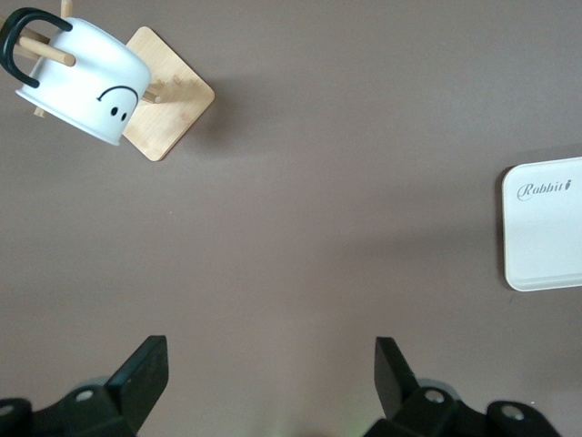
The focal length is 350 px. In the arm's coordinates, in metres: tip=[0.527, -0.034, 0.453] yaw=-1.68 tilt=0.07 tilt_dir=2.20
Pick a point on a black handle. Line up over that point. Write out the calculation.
Black handle: at (23, 15)
Spot straight below the gripper: (301, 222)
Gap right in the picture: about -0.212 m
Gap up in the picture: about 0.215 m
Picture right, in the arm's axes = (cos(yaw), sin(yaw)) = (cos(-1.68), sin(-1.68)) = (-0.109, -0.994)
Picture up, in the arm's axes = (-sin(yaw), cos(yaw)) = (0.994, -0.109)
Move = gap right * picture right + gap up * picture up = -0.212 * (-0.109, -0.994) + 0.215 * (0.994, -0.109) = (0.237, 0.187) m
Goal = tip + move = (0.527, -0.034) + (0.237, 0.187) = (0.764, 0.153) m
Length of the move = sqrt(0.237^2 + 0.187^2) = 0.302 m
Lined up already (within 0.02 m)? 0.302 >= 0.02, so no
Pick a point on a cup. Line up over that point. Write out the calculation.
Cup: at (94, 95)
Spot straight below the gripper: (301, 222)
Gap right in the picture: about -0.176 m
Gap up in the picture: about 0.159 m
Picture right, in the arm's axes = (cos(yaw), sin(yaw)) = (cos(-1.68), sin(-1.68)) = (-0.109, -0.994)
Picture up, in the arm's axes = (-sin(yaw), cos(yaw)) = (0.994, -0.109)
Move = gap right * picture right + gap up * picture up = -0.176 * (-0.109, -0.994) + 0.159 * (0.994, -0.109) = (0.177, 0.158) m
Goal = tip + move = (0.527, -0.034) + (0.177, 0.158) = (0.704, 0.124) m
Length of the move = sqrt(0.177^2 + 0.158^2) = 0.237 m
Lined up already (within 0.02 m)? 0.237 >= 0.02, so no
